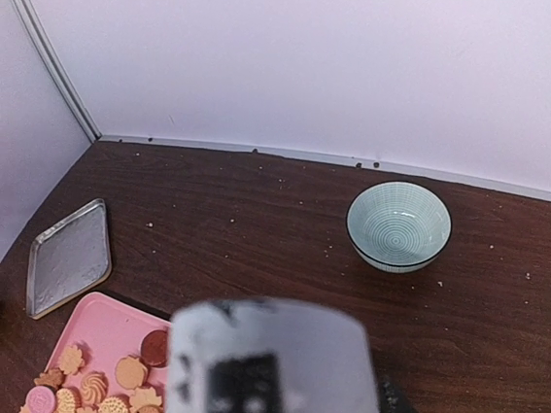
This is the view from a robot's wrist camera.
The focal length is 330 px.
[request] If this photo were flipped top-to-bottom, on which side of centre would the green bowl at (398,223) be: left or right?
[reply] right
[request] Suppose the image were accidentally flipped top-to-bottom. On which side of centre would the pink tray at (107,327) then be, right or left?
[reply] left
